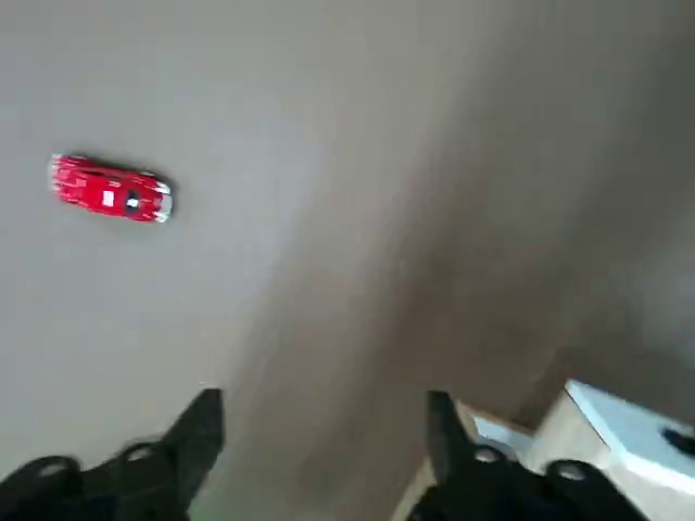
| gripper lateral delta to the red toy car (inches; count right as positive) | -8.3 |
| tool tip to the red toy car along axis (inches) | 9.1 |
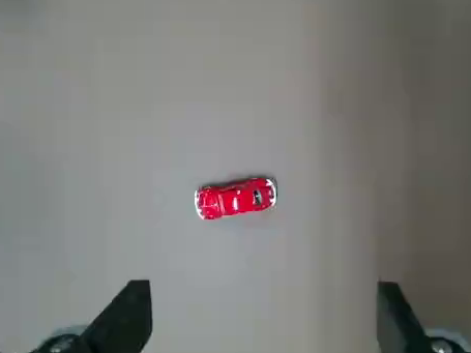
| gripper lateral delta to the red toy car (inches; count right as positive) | -1.9 |
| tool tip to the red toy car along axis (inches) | 15.9 |
